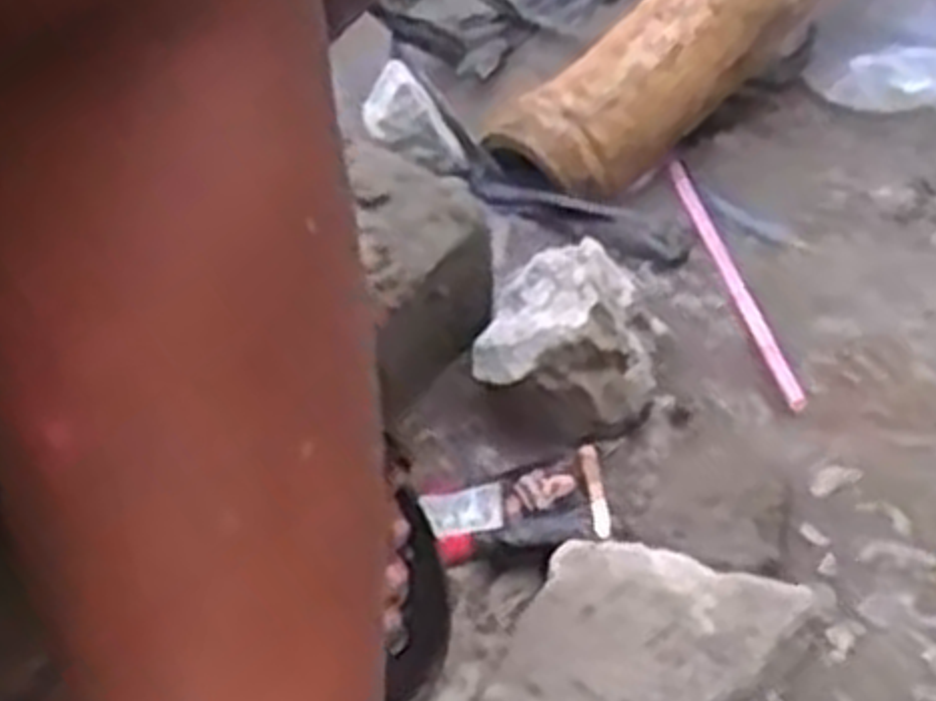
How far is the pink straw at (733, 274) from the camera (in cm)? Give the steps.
Edge pixels: (668, 163), (801, 410)
True span ≈ 12.6 cm
Span in pixels = sqrt((801 - 668)^2 + (410 - 163)^2) = 281 px
Focal length ≈ 1580 px
Distance = focal length * true span / span in pixels = 1580 * 12.6 / 281 = 70.8 cm
